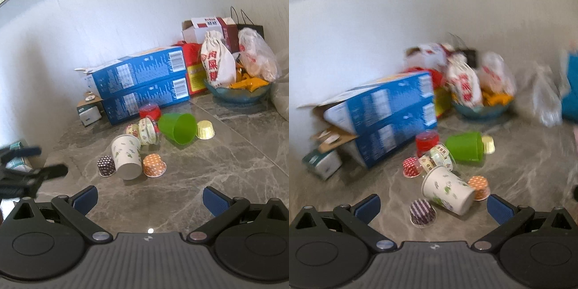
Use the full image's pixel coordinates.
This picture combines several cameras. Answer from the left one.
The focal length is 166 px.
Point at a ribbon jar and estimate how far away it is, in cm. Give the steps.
Position in the image: (148, 131)
Opposite edges: (147, 116), (150, 144)
Size in the image = sqrt((150 - 147)^2 + (144 - 116)^2) = 28 px
True size: about 7.0 cm
Depth = focal length * true size / size in the image = 166 * 7.0 / 28 = 41.5 cm
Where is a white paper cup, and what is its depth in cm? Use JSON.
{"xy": [127, 156], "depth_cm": 32.8}
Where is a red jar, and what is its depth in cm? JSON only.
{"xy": [149, 111], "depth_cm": 43.1}
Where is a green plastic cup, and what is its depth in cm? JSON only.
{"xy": [178, 127], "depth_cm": 37.4}
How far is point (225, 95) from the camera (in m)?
0.445
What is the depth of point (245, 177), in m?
0.268
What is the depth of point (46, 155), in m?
0.824
